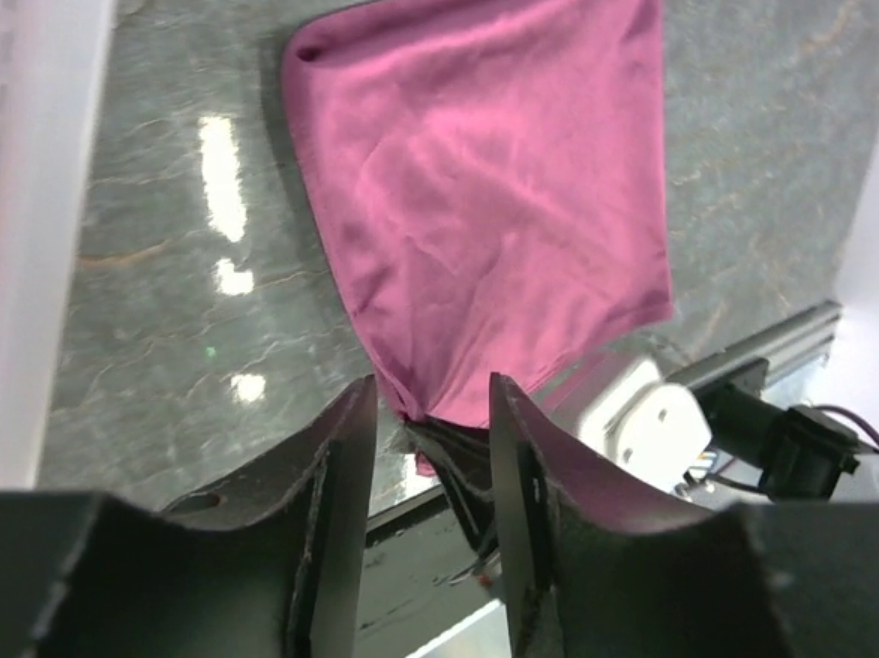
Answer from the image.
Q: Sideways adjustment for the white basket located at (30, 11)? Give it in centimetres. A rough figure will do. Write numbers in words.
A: left: seven centimetres
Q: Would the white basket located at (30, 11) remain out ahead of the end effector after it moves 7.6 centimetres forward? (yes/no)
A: no
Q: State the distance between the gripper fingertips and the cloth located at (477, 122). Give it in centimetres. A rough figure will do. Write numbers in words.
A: nineteen centimetres
